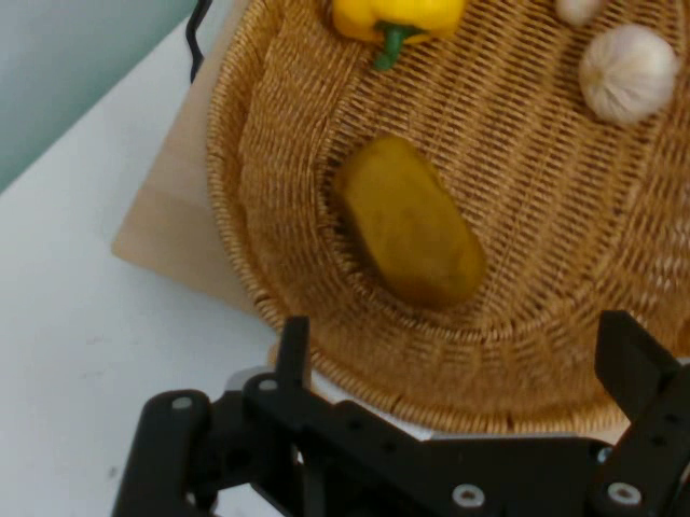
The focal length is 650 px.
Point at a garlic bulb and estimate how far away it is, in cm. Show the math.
Location: (629, 73)
Edge pixels: (612, 28), (645, 118)
Apparent size = sqrt((645 - 612)^2 + (118 - 28)^2) = 96 px
Real size ≈ 5.0 cm
Distance = focal length * real size / apparent size = 650 * 5.0 / 96 = 33.9 cm
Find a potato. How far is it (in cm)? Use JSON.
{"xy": [415, 227], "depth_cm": 31.6}
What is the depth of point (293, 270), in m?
0.35
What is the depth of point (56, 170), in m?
0.40
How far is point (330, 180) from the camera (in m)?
0.37
